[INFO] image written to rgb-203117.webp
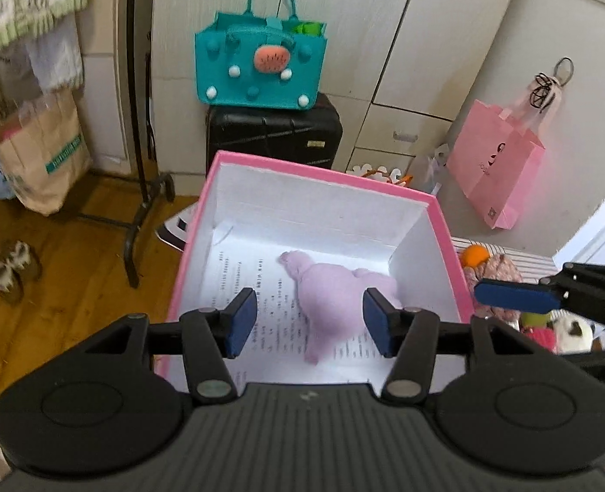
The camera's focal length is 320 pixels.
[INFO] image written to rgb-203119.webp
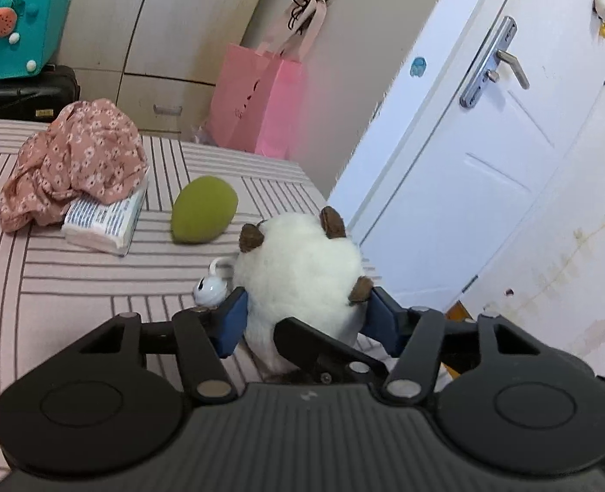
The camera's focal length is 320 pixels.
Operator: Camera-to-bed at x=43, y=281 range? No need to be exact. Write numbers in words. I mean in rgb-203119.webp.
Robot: thirteen centimetres
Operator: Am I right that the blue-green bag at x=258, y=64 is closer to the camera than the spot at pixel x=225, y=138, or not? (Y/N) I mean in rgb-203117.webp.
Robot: Y
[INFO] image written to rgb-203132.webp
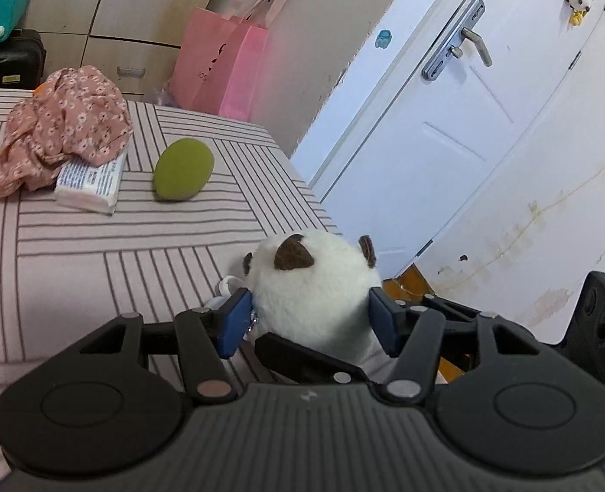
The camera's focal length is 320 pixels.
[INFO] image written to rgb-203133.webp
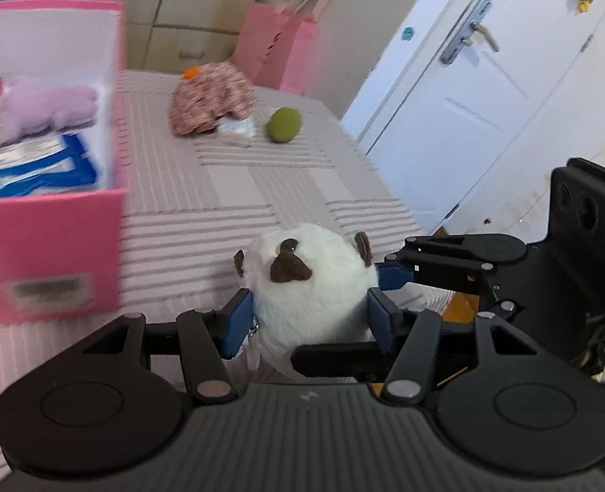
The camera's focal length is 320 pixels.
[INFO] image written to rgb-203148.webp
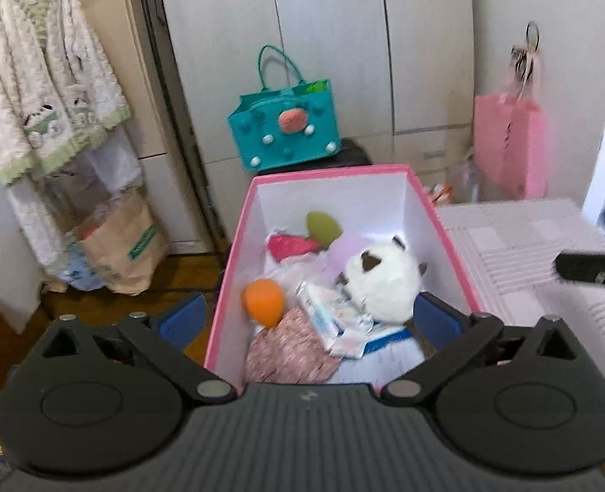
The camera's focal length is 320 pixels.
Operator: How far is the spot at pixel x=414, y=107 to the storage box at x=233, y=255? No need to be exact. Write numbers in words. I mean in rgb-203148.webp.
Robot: one hundred two centimetres
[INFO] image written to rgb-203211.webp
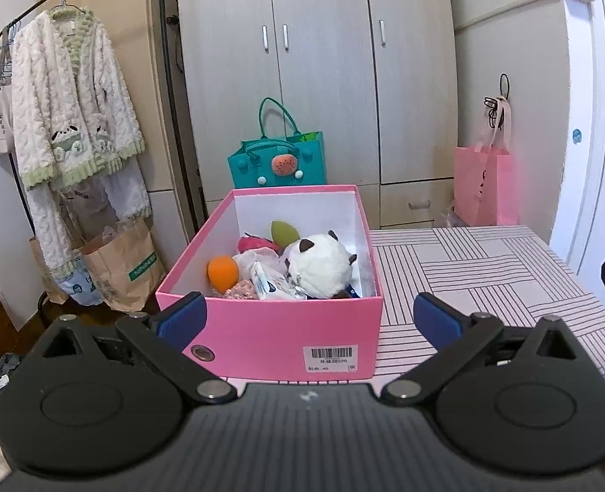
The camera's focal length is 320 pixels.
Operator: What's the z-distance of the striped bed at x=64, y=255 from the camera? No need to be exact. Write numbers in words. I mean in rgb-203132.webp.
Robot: fifteen centimetres
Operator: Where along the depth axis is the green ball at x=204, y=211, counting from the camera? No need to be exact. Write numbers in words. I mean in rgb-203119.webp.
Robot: twenty centimetres
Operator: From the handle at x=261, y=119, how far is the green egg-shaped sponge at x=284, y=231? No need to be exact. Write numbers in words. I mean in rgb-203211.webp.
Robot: seventy-five centimetres
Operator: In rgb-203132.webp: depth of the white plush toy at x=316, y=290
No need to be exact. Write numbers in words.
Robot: fourteen centimetres
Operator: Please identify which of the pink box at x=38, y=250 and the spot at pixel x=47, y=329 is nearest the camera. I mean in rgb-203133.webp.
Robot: the pink box at x=38, y=250
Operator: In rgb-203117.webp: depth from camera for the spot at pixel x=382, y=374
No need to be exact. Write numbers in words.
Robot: twenty-eight centimetres
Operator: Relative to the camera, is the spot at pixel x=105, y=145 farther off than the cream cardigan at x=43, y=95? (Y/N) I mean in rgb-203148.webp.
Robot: Y
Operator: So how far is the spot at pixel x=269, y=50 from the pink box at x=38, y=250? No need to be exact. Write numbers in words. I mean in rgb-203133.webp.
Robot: eighty-eight centimetres
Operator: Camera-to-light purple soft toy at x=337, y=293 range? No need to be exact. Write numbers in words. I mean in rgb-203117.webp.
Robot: twenty-nine centimetres
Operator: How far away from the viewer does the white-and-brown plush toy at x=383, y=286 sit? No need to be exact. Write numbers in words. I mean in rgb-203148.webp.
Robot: thirty centimetres
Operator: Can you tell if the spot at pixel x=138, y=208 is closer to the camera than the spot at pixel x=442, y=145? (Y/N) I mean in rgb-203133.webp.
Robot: Y
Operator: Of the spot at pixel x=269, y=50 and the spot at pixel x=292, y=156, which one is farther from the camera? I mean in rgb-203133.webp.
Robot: the spot at pixel x=269, y=50
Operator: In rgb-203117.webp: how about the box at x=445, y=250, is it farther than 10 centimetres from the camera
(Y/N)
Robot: Y
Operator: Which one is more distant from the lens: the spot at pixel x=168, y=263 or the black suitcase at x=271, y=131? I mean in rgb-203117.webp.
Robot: the spot at pixel x=168, y=263
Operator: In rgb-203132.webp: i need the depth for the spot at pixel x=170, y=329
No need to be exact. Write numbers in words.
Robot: ten centimetres
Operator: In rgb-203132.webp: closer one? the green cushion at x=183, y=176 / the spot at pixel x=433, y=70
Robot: the green cushion at x=183, y=176
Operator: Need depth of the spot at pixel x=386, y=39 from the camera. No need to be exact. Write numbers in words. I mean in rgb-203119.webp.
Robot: forty-six centimetres
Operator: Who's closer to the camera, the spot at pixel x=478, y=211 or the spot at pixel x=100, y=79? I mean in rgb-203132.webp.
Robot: the spot at pixel x=100, y=79
